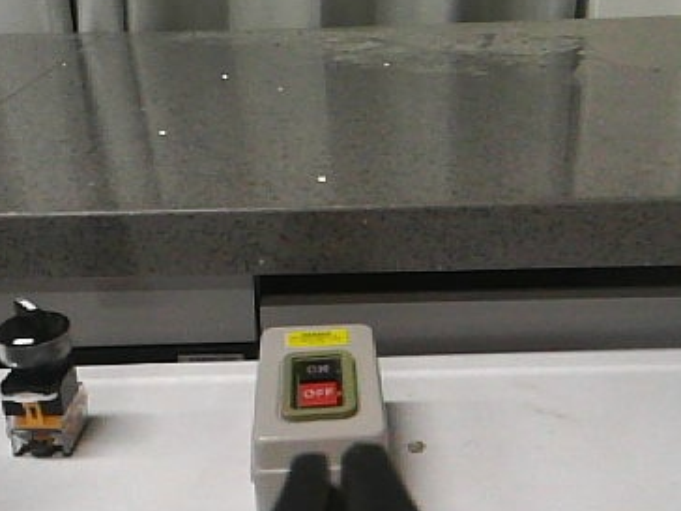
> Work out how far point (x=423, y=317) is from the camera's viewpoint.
Roughly 535 millimeters
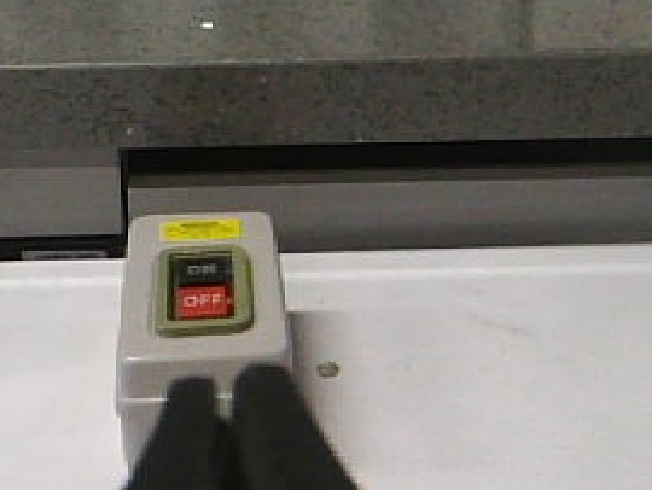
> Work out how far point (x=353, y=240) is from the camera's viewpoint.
Roughly 549 millimeters
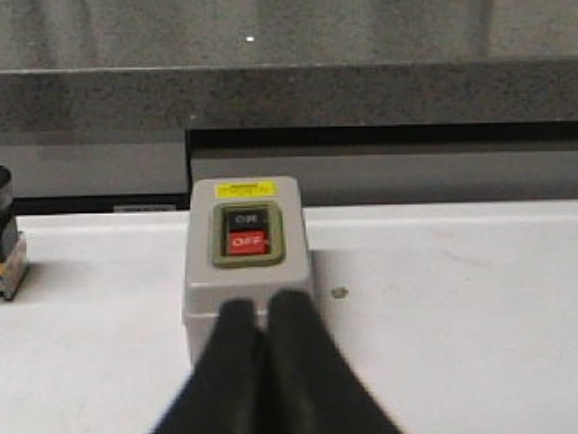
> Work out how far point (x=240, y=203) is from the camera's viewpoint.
Roughly 438 millimeters
